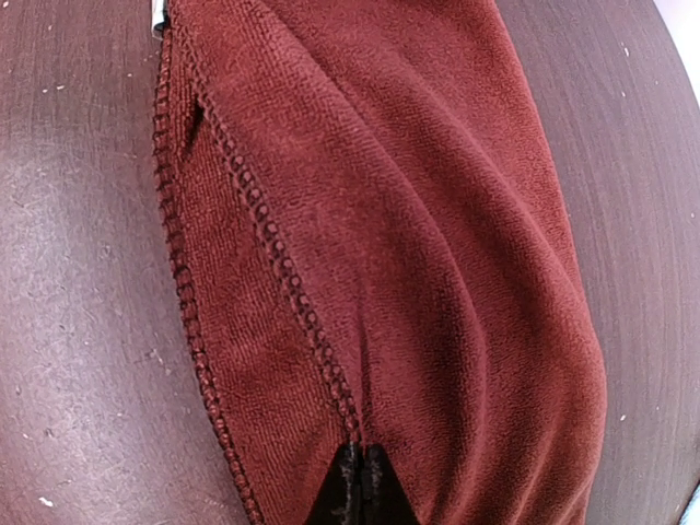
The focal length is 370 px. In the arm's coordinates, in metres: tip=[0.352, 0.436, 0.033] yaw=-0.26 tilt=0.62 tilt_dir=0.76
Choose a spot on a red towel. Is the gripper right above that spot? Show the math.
Red towel: at (416, 219)
Where the gripper would land: (342, 439)
Gap right in the picture ≈ 0.018 m
Gap up in the picture ≈ 0.067 m
Picture right, in the arm's axes = (cos(yaw), sin(yaw)) = (cos(-0.26), sin(-0.26)) = (0.966, -0.257)
Picture up, in the arm's axes = (-sin(yaw), cos(yaw)) = (0.257, 0.966)
Move = gap right × picture right + gap up × picture up = 0.018 × (0.966, -0.257) + 0.067 × (0.257, 0.966) = (0.035, 0.060) m
Target = tip + move = (0.352, 0.436) + (0.035, 0.060) = (0.387, 0.496) m
Distance to move = √(0.035² + 0.060²) = 0.069 m
Lined up (within 0.02 m)? 0.069 ≥ 0.02, so no
